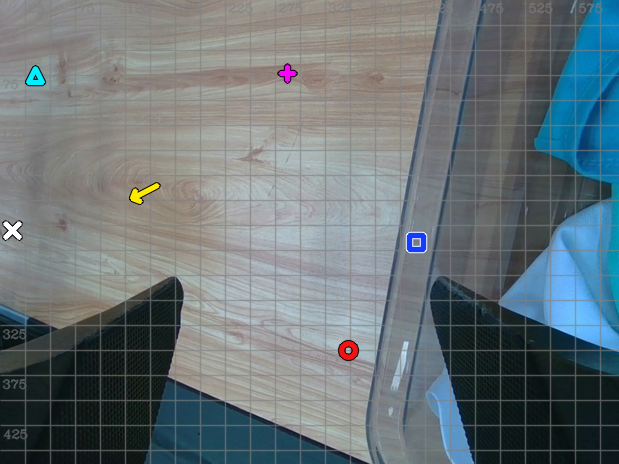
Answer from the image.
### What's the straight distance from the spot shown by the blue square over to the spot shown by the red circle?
9.0 cm

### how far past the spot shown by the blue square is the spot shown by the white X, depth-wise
23.8 cm

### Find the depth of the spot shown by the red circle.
28.9 cm

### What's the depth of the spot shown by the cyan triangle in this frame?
47.8 cm

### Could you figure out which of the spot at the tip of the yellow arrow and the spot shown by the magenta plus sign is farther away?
the spot at the tip of the yellow arrow

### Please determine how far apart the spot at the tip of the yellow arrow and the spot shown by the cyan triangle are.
22.6 cm

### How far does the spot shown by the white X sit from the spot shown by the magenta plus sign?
41.3 cm

